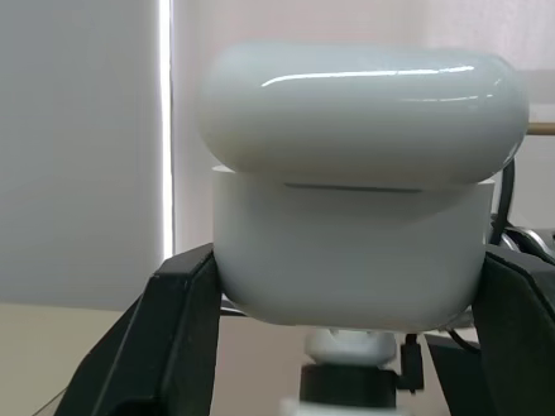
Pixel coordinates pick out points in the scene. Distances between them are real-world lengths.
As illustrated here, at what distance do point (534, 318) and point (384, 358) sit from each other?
0.624 feet

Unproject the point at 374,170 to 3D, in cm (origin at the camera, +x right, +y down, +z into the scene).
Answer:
(1.4, -0.6, 7.4)

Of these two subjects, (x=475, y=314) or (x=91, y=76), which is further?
(x=91, y=76)

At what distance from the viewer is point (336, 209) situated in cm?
8.5

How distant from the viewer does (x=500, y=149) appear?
71mm

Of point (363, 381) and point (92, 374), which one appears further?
point (363, 381)

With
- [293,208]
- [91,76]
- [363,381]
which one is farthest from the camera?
[91,76]

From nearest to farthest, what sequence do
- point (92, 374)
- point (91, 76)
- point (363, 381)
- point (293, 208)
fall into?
point (92, 374), point (293, 208), point (363, 381), point (91, 76)

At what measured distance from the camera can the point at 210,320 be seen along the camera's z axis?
90 millimetres

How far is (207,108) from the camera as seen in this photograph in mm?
75

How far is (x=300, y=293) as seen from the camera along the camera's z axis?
90 millimetres

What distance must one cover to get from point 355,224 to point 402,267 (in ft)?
0.037

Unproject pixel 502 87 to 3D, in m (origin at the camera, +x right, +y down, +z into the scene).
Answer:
(0.032, -0.017, 0.069)

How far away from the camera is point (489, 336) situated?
88 millimetres

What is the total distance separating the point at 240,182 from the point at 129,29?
0.862 metres

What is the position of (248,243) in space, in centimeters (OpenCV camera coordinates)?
(-0.5, 0.6, 8.9)

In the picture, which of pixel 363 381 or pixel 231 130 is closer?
pixel 231 130

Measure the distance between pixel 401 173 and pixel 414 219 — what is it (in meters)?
0.013

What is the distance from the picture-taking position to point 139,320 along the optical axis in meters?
0.069

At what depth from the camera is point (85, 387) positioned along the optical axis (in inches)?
2.43

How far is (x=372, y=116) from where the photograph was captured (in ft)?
0.229

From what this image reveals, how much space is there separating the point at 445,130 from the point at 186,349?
0.047 meters
